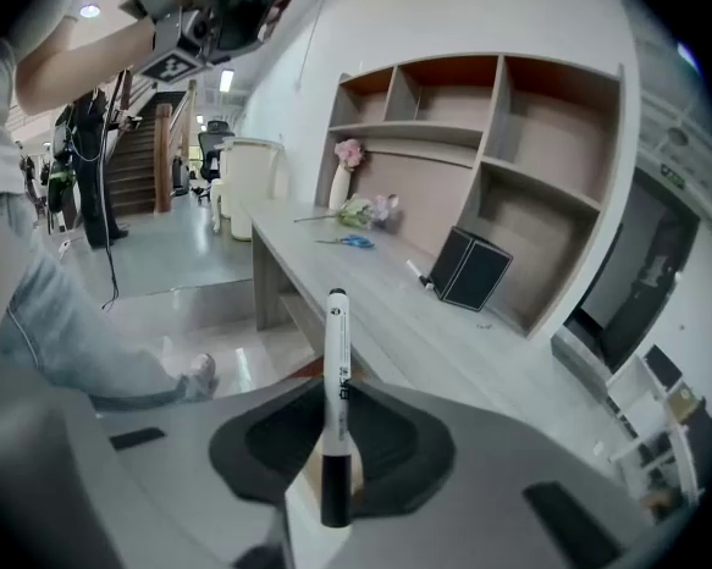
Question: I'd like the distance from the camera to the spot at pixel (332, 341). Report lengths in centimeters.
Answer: 11.3 cm

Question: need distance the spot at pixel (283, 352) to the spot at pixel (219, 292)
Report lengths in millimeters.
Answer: 476 mm

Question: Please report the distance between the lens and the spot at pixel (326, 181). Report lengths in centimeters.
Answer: 76.7 cm

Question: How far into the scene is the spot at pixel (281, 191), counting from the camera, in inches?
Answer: 57.0 in

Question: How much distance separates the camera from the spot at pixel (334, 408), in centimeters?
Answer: 9.8 cm

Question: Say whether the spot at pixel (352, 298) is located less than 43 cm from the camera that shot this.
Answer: yes

